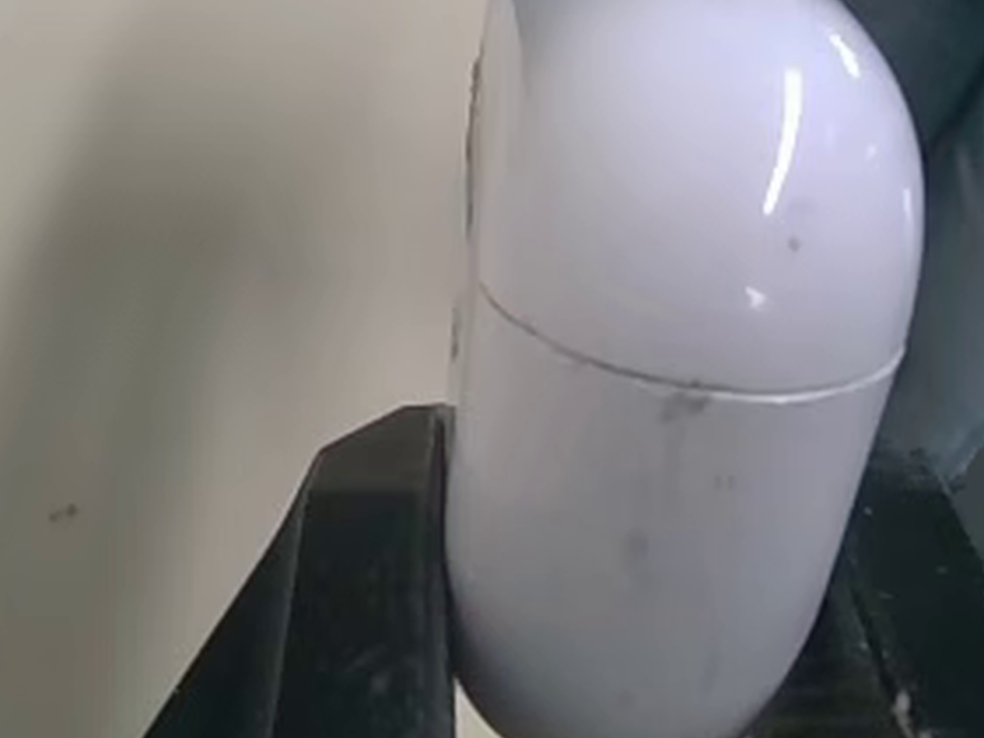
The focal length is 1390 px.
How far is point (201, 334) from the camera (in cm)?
25.2
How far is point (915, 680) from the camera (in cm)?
6.2
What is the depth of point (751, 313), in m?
0.060
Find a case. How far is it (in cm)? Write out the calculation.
Position in the image: (691, 421)
Endpoints: (455, 314), (902, 349)
Span in the image = √((902 − 455)² + (349 − 314)²) = 448 px
Physical span ≈ 2.1 cm
Depth = focal length × physical span ÷ span in the image = 1390 × 2.1 ÷ 448 = 6.5 cm
